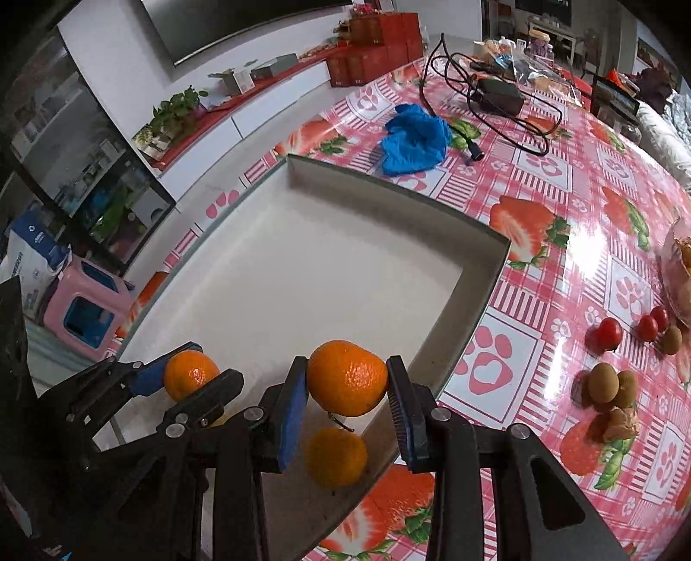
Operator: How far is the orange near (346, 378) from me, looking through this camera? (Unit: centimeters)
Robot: Looks like 9.8 centimeters.
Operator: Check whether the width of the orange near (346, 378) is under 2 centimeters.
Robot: nope
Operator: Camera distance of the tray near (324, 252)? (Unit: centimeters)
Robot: The depth is 20.5 centimeters.
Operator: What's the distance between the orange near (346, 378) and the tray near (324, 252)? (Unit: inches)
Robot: That's roughly 5.0 inches.
